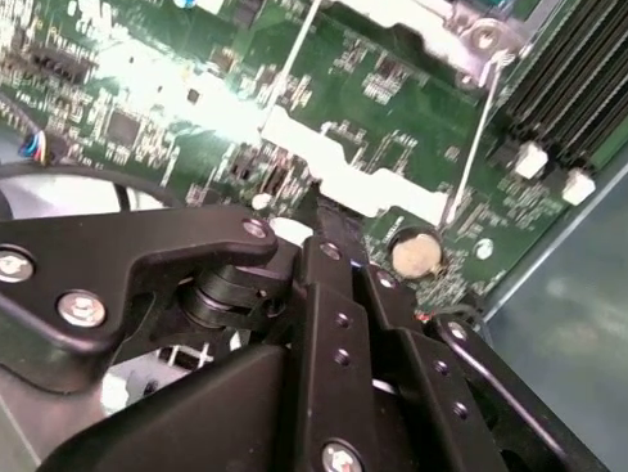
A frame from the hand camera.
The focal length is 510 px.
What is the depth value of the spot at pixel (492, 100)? 7.1 inches
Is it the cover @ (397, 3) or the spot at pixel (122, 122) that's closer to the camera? the cover @ (397, 3)
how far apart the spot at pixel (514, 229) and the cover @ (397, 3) 3.9 inches
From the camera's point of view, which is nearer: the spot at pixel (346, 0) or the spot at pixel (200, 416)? the spot at pixel (200, 416)
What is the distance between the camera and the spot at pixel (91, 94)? 7.1 inches
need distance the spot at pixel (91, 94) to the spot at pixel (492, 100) 5.6 inches
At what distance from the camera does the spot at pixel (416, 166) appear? 7.6 inches
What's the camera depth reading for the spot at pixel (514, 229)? 8.1 inches
